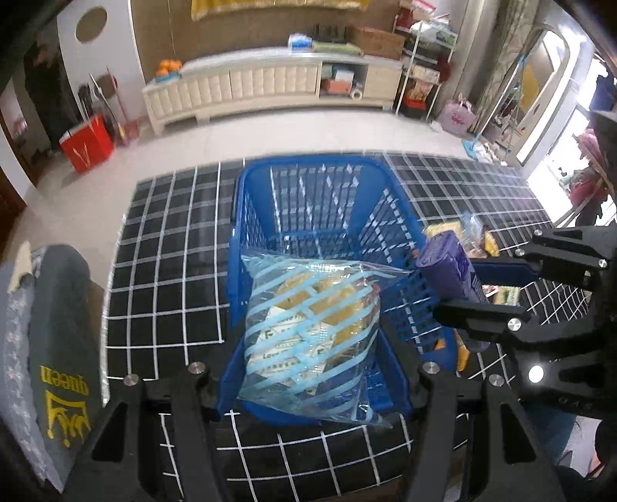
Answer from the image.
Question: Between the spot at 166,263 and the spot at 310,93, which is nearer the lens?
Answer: spot at 166,263

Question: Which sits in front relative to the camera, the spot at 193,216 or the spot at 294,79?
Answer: spot at 193,216

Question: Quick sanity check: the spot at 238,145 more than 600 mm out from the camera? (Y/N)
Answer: Y.

